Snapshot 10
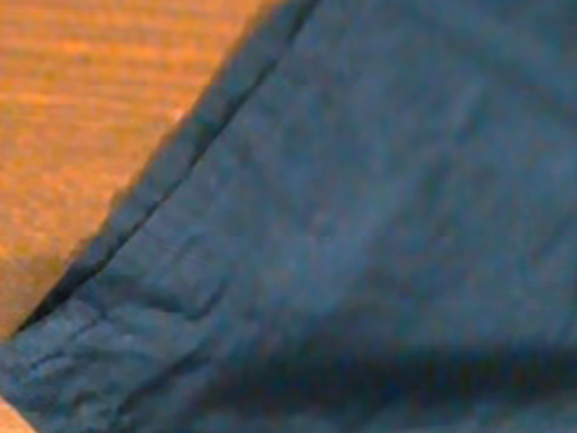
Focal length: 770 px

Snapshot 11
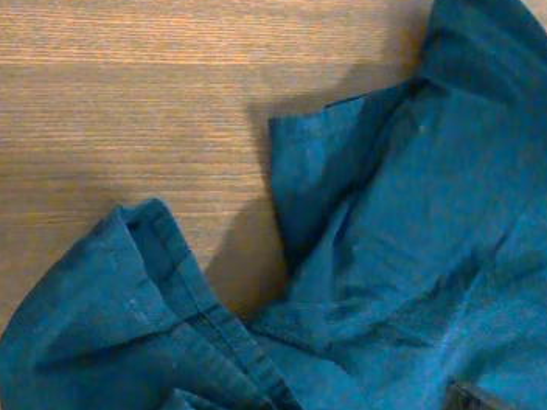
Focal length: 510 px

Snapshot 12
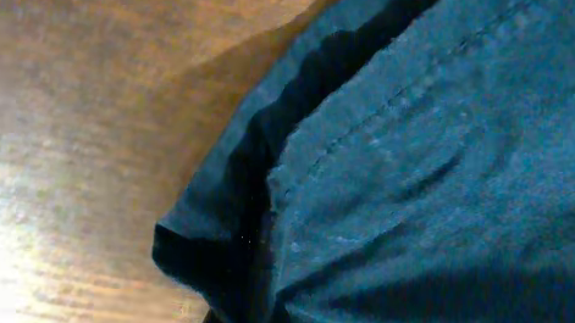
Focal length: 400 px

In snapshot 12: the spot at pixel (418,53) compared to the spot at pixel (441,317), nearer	The spot at pixel (418,53).
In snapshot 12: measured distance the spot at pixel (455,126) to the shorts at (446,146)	5 mm.
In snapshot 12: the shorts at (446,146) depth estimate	93 mm.
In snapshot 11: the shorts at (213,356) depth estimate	245 mm.
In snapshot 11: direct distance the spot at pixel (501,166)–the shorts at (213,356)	229 mm.
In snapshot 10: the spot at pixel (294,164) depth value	258 mm.
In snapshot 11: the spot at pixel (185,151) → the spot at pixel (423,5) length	226 mm.
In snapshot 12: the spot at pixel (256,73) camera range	78 mm.
